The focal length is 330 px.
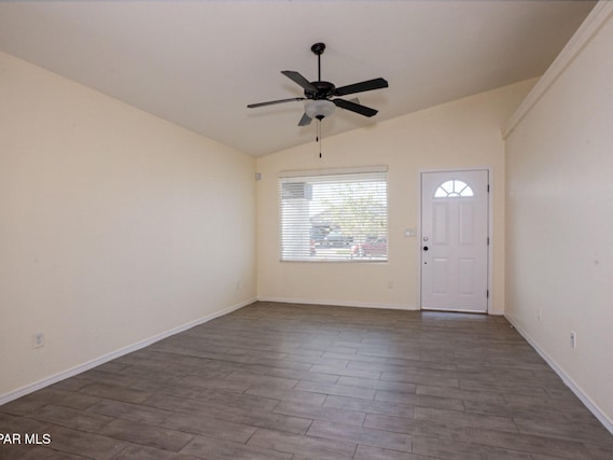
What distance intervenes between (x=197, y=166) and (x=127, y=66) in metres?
1.76

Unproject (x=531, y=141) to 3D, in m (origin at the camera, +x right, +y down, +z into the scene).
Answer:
(2.50, -0.98, 3.51)

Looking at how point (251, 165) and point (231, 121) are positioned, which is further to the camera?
point (251, 165)

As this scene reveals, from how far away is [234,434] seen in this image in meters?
2.05

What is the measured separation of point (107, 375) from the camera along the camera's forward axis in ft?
9.69

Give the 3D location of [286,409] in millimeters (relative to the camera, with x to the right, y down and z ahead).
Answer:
(-140, 1270, 2308)

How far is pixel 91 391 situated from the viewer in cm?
266

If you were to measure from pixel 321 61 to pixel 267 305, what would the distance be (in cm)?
386

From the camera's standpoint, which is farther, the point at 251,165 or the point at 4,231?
the point at 251,165

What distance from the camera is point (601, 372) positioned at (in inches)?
80.7

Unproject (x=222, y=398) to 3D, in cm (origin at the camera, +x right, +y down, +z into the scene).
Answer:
(-63, 128, 251)

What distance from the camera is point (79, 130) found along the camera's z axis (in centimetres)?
302

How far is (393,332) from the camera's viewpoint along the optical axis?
398cm

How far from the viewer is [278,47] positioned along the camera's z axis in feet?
9.25

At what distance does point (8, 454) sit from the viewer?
6.36ft

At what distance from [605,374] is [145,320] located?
4.08 meters

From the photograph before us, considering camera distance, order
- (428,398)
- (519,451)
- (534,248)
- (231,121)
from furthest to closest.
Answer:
(231,121)
(534,248)
(428,398)
(519,451)

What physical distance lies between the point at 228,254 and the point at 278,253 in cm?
97

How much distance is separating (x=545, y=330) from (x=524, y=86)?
11.3 feet

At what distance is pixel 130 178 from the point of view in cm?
354

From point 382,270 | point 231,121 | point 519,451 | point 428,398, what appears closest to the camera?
point 519,451

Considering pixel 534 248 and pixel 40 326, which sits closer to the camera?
pixel 40 326

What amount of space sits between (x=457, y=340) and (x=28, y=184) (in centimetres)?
431
